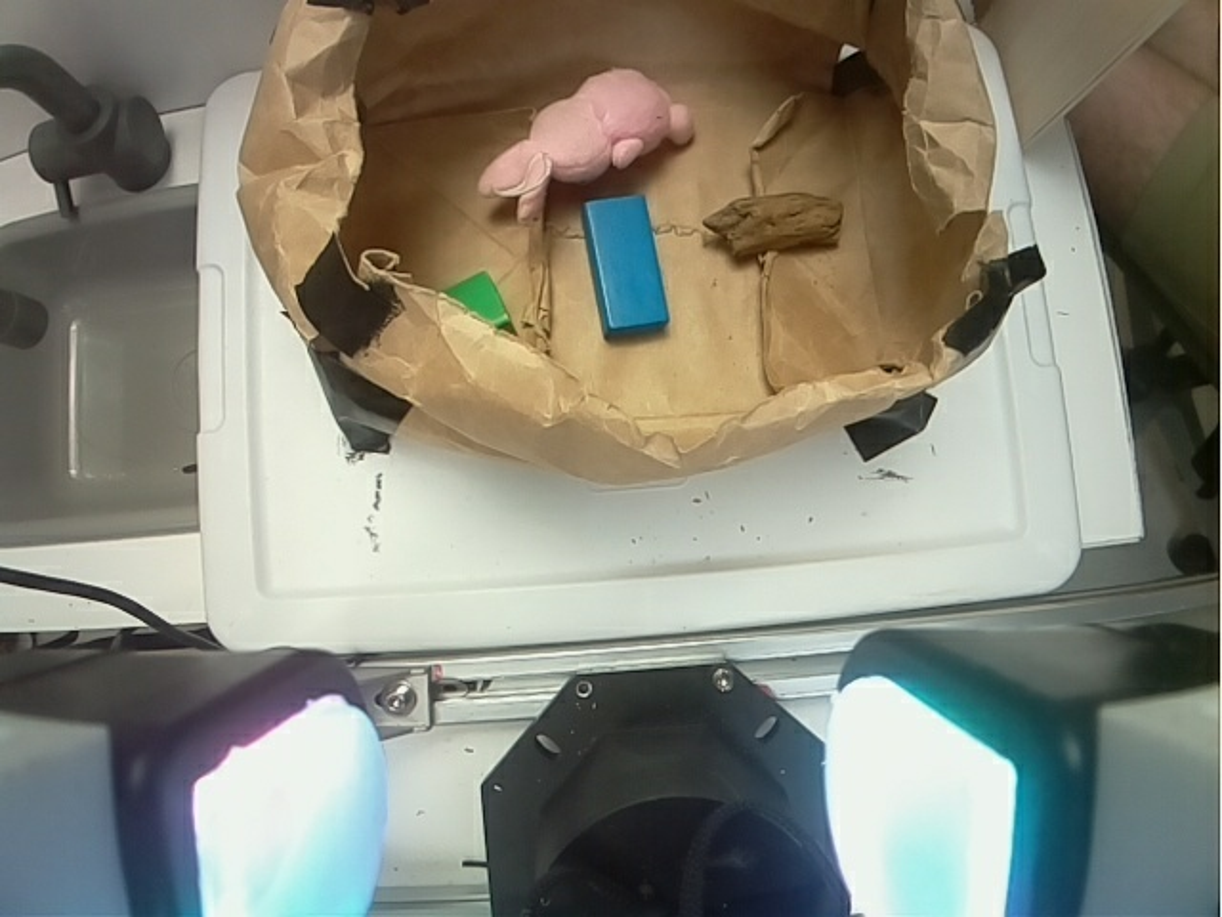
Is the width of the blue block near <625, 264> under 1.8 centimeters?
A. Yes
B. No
B
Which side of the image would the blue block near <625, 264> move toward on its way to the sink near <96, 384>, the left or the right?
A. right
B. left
B
